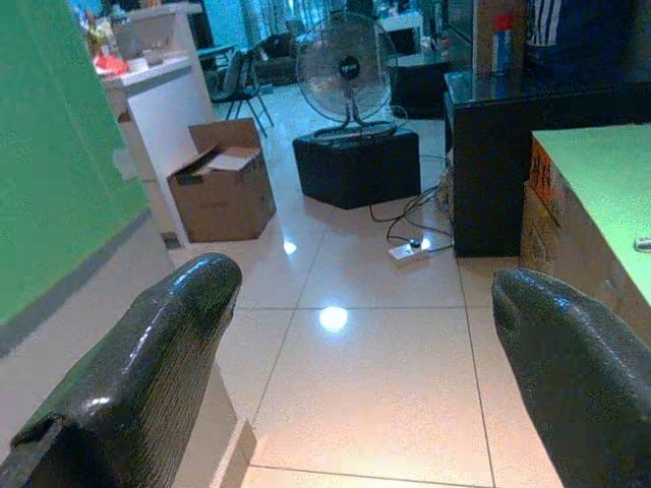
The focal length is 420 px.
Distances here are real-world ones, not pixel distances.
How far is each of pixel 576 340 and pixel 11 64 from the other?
0.548 meters

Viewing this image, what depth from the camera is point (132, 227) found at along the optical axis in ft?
1.919

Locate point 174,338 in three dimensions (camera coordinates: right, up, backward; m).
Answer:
(-0.027, -0.016, -0.070)

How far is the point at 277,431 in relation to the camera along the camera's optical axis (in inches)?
36.85

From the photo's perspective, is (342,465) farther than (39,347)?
Yes

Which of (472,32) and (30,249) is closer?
(30,249)

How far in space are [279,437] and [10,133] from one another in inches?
30.43

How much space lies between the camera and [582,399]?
6.8cm

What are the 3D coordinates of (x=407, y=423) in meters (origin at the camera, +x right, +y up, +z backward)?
(0.169, -0.387, -0.904)

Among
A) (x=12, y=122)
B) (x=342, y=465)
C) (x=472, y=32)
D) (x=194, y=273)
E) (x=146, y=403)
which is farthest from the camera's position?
(x=472, y=32)

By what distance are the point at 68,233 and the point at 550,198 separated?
30.43 inches

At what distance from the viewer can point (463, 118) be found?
1.116 m

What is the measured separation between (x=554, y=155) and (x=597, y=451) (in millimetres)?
773

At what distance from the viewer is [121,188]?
564 mm

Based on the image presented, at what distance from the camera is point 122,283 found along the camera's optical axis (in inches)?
22.25

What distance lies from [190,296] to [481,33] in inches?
59.32

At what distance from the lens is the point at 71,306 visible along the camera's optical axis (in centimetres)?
48.4

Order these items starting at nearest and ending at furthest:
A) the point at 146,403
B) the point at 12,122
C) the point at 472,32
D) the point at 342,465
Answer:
1. the point at 146,403
2. the point at 12,122
3. the point at 342,465
4. the point at 472,32

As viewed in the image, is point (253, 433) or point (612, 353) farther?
point (253, 433)

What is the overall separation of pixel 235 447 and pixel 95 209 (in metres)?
0.577

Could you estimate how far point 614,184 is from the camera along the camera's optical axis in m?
0.611

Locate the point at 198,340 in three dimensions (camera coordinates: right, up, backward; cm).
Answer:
(-2.5, -1.8, -7.9)

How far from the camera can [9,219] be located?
1.353ft
